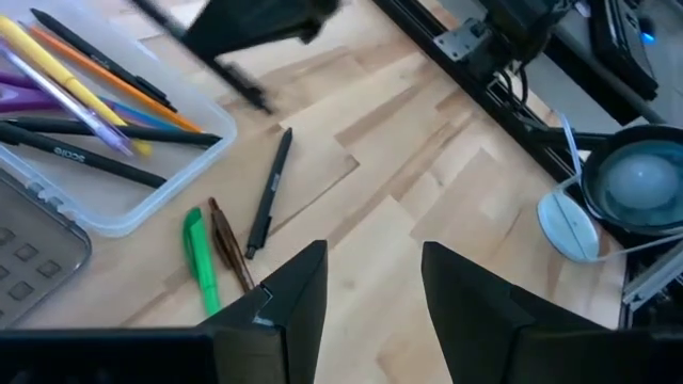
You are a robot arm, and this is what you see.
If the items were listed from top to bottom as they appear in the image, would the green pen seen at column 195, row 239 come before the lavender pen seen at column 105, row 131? no
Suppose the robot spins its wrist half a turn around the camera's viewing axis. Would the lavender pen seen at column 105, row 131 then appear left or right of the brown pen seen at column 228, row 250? right
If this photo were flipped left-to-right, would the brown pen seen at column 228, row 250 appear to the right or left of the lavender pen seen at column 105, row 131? left
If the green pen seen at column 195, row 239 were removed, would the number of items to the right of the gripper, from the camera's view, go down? no
